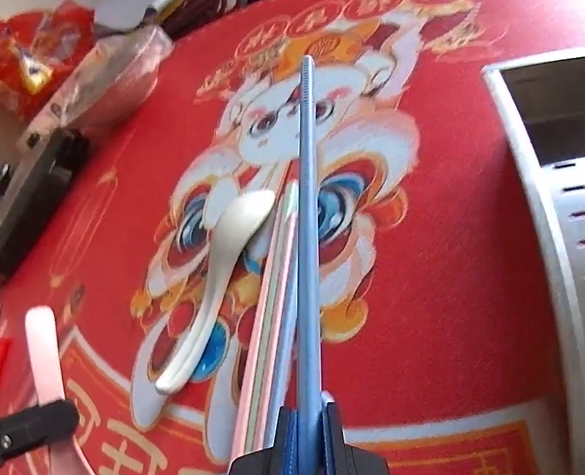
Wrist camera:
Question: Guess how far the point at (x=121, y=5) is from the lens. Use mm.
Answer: Maybe 836 millimetres.

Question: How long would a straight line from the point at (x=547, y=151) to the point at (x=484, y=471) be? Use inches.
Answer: Around 6.5 inches, point to point.

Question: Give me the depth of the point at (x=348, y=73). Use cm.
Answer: Around 32.7 centimetres.

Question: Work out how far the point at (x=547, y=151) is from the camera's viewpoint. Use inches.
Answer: 7.6 inches or so.

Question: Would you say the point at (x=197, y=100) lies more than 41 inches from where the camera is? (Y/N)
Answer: N

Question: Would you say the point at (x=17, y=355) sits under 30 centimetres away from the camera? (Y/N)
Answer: N

